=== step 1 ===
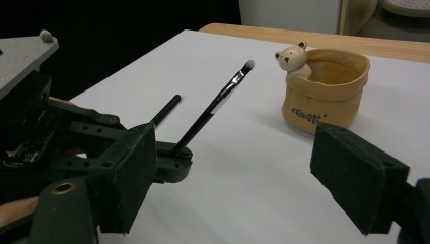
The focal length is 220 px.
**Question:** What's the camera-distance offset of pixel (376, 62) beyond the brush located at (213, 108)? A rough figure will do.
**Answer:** 0.20 m

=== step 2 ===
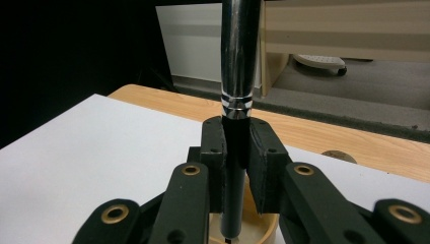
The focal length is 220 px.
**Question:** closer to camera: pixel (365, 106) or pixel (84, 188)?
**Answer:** pixel (84, 188)

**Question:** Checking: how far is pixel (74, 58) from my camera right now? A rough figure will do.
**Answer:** 1.01 m

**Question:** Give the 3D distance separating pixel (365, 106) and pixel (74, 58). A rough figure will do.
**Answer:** 1.62 m

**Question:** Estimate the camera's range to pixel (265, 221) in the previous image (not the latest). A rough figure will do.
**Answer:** 0.21 m

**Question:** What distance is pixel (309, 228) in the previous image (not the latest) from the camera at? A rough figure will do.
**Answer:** 0.19 m

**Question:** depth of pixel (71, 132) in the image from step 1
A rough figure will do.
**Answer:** 0.16 m

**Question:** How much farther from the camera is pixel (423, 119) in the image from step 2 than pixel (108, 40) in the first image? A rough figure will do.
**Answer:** 0.19 m

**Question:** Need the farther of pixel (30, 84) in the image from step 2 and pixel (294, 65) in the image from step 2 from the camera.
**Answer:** pixel (294, 65) in the image from step 2

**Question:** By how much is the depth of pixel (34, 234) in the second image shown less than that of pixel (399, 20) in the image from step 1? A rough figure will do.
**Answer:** 1.23 m

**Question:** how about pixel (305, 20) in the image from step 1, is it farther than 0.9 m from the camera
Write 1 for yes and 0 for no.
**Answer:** 1

